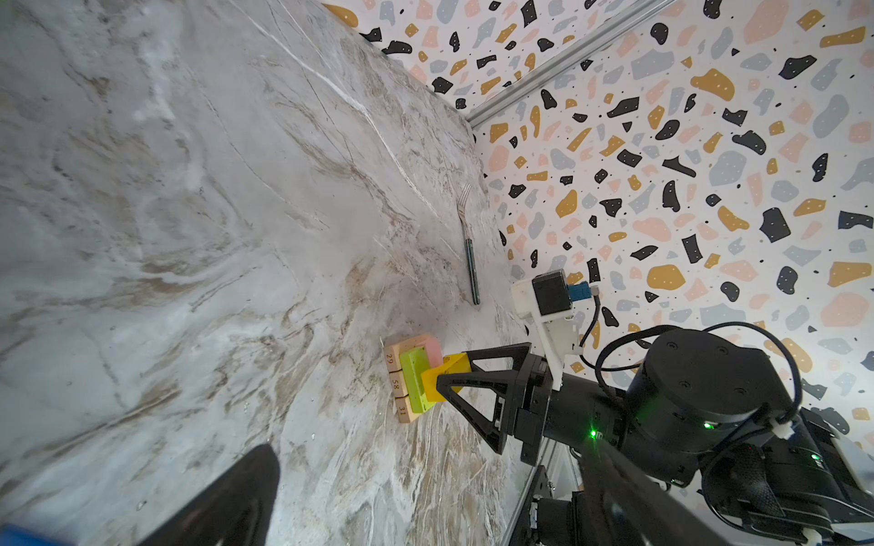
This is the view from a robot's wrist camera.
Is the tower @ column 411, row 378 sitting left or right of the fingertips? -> left
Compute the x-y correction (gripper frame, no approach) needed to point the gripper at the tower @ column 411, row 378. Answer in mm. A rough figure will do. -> 18 mm left, 138 mm down
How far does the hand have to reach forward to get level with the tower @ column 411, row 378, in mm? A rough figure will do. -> roughly 189 mm
